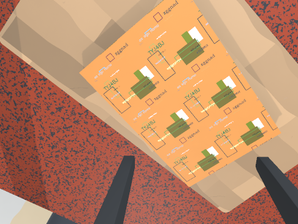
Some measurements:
The book at (182, 90) lies ahead of the gripper tips, along the gripper axis, by 4.6 in.
The left/right displacement of the book at (182, 90) relative to the tool tip is 0.1 in left.
